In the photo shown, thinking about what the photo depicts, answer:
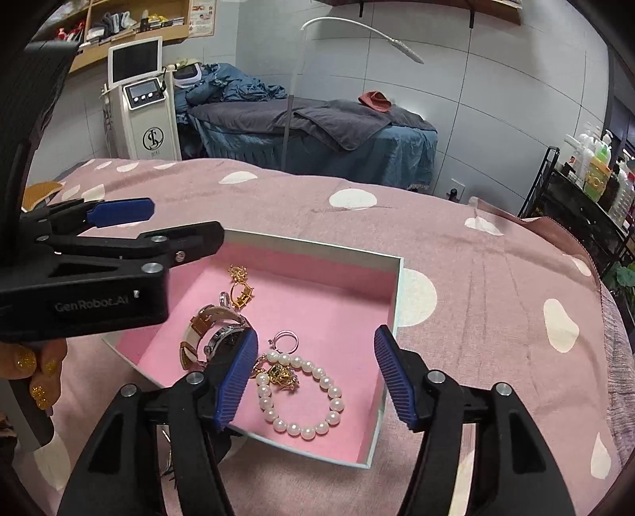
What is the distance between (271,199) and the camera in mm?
340

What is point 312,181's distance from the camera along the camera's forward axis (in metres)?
0.387

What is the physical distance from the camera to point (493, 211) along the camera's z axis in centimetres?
33.3

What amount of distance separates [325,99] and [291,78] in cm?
43.9

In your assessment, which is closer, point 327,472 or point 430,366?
point 327,472

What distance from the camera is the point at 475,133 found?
86.2 centimetres

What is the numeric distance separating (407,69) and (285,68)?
109.0cm

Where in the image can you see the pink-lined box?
(391, 286)

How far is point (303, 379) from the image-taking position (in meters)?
0.162

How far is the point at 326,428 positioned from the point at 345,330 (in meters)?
0.082

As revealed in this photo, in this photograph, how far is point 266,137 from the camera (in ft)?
2.920

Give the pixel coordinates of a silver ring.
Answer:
[286,341]

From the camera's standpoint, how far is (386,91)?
1083mm

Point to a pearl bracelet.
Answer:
(301, 393)

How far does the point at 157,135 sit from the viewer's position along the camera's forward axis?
1.013m

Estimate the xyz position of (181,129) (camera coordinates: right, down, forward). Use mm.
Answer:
(-973, -989, 1348)

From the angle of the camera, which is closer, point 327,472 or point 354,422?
point 327,472

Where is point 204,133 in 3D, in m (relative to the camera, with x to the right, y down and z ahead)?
(-0.728, -0.863, 1.280)

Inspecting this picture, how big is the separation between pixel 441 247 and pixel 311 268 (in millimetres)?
157

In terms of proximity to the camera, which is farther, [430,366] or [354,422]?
[430,366]
